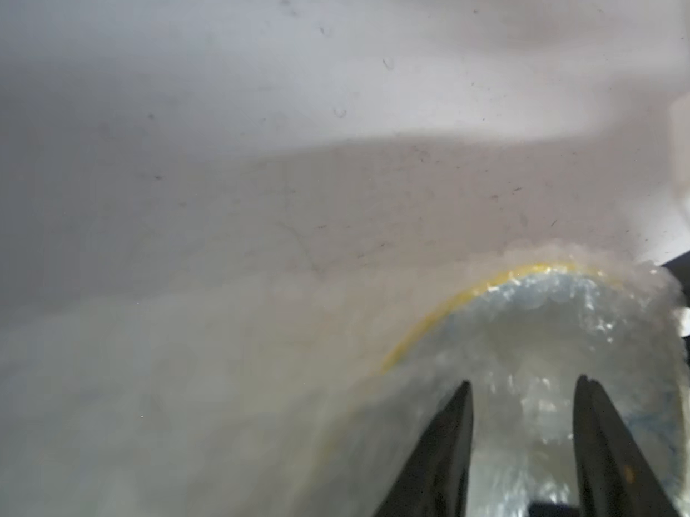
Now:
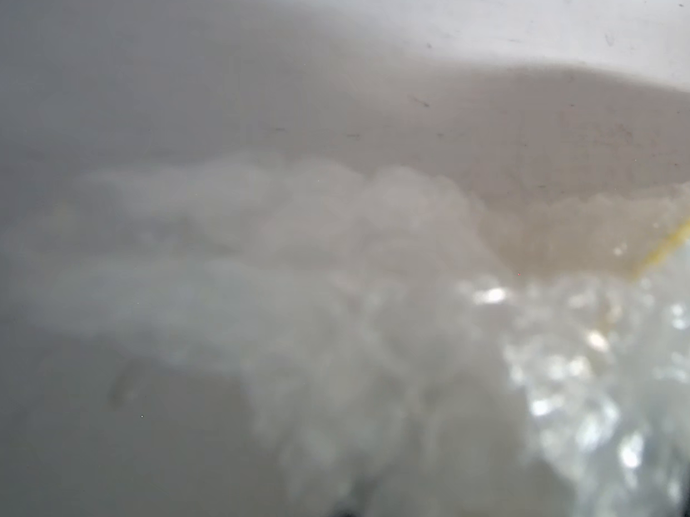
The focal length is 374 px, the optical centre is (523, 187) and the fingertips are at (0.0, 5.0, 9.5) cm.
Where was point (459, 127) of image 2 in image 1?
[207, 191]
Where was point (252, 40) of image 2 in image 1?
out of view
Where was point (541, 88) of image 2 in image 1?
[306, 130]
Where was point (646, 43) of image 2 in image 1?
[437, 58]
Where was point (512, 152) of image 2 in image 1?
[280, 202]
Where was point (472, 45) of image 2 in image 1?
[208, 104]
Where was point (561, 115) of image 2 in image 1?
[336, 153]
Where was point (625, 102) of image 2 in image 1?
[417, 122]
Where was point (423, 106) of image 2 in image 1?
[156, 179]
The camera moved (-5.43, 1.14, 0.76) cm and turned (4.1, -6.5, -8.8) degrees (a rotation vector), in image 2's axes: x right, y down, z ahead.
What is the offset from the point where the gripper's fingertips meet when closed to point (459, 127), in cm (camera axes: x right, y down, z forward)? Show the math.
In image 1: (207, 191)
Lens distortion: small
Corrected for the turn = (207, 191) rotated by (-4.1, 6.5, 8.8) degrees = (275, 175)
Disparity in x = 275 - 459 = -184 px
Pixels from centre = 275 - 523 = -248 px
Depth = (focal length * move right - pixels from centre * move ahead) / disparity = (374 * (-5.43) - (-248) * 0.76) / (-184) = (-2030.82 - (-188.48)) / (-184) = -1842.34 / (-184) = 10.0 cm
Right of the camera = (x - centre x) * depth / focal length = (459 - 523) * 10.0 / 374 = -1.7 cm
Down from the camera = (y - centre y) * depth / focal length = (127 - 187) * 10.0 / 374 = -1.6 cm
From the fingertips = (right, down, depth) - fingertips = (-1.7, -1.6, 10.0) - (0.0, 5.0, 9.5) = (-1.7, -6.6, 0.5) cm
Between the fingers? no
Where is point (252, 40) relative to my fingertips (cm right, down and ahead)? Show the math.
In image 1: out of view, so can't triangulate
Estimated depth: about 7.9 cm
Right of the camera: about -5.7 cm
Down from the camera: about -2.9 cm
From the fingertips = (right, down, depth) - fingertips = (-5.7, -2.9, 7.9) - (0.0, 5.0, 9.5) = (-5.7, -7.9, -1.6) cm
Between the fingers? no
